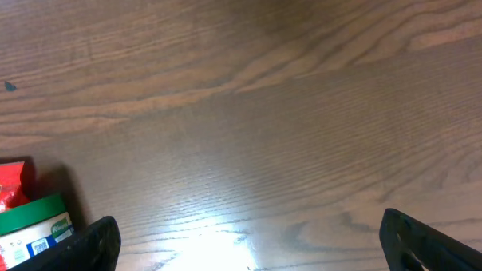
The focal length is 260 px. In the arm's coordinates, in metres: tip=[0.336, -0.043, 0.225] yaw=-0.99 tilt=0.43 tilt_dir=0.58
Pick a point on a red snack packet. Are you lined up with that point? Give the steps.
Red snack packet: pixel (8, 197)
Spot straight below the gripper: (245, 169)
Gap right in the image ~ -0.282 m
Gap up in the image ~ -0.032 m
Image right, in the arm's axes = (cos(yaw), sin(yaw)) = (cos(-0.99), sin(-0.99)) = (0.549, -0.836)
Image up, in the arm's axes = (-sin(yaw), cos(yaw)) = (0.836, 0.549)
Move = gap right * image right + gap up * image up = -0.282 * (0.549, -0.836) + (-0.032) * (0.836, 0.549) = (-0.182, 0.218) m
New position = tip + move = (0.336, -0.043) + (-0.182, 0.218) = (0.154, 0.175) m
Distance to move = sqrt((-0.182)**2 + 0.218**2) = 0.284 m
Lined up (within 0.02 m)? 0.284 >= 0.02, so no
